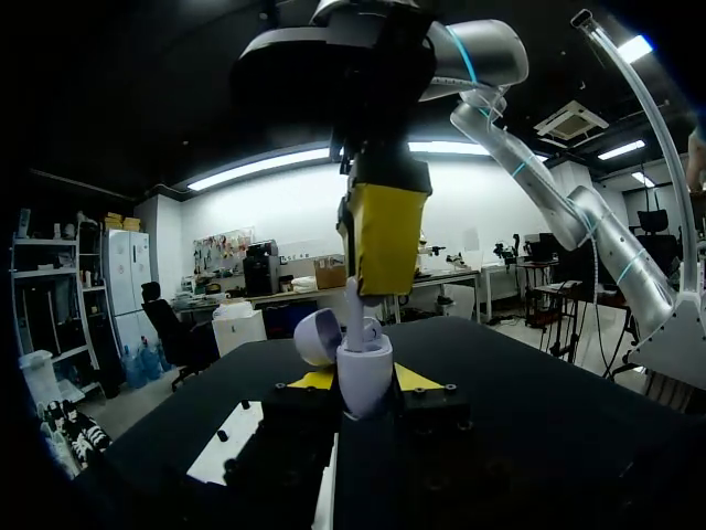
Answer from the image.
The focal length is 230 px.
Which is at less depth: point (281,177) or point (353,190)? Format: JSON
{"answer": "point (353,190)"}

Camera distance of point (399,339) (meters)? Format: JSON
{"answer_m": 0.55}

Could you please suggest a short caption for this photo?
Robot arms working in a lab

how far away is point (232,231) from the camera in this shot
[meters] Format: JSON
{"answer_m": 2.94}

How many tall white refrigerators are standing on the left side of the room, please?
One

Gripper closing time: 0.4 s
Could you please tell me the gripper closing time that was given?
0.4 s

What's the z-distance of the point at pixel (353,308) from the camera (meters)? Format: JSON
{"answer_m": 0.09}

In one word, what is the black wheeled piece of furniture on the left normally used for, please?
Sitting

